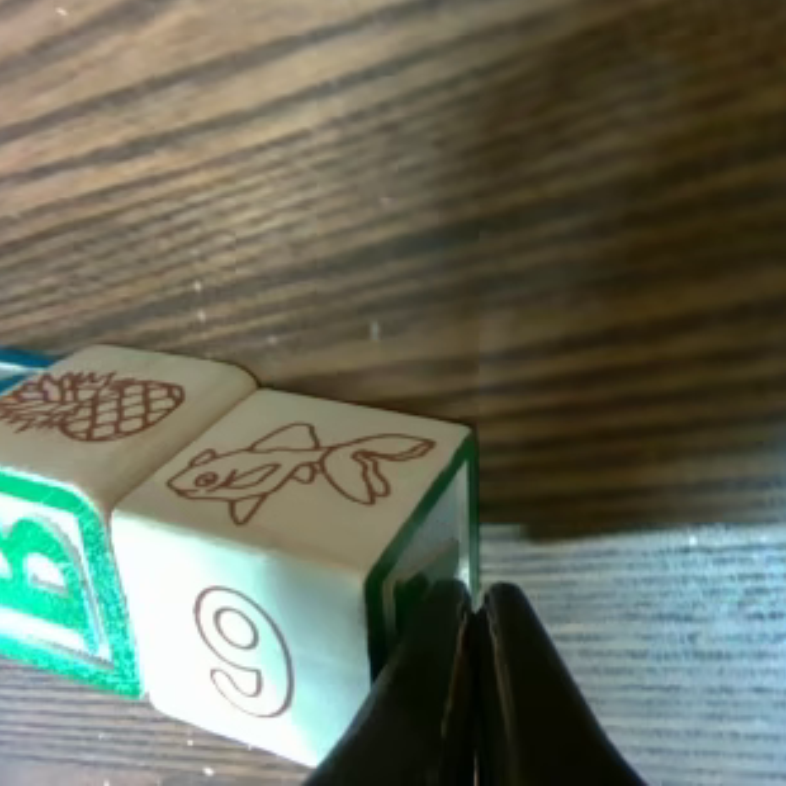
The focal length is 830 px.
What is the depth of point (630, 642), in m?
0.11
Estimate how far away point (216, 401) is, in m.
0.10
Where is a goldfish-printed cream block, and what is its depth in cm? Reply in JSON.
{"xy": [290, 536], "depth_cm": 8.2}
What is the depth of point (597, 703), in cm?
11.4
